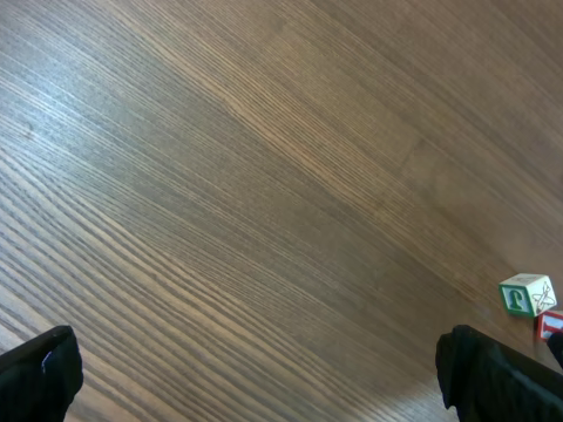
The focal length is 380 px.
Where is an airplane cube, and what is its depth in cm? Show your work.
Pixel: (528, 294)
Endpoints: (521, 273), (535, 316)
Span in pixels = √((535 − 521)² + (316 − 273)²) = 45 px
True span ≈ 4.0 cm
Depth = focal length × true span / span in pixels = 380 × 4.0 / 45 = 33.8 cm
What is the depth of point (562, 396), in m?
0.060
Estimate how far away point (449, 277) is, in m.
0.355
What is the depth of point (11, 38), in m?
0.269
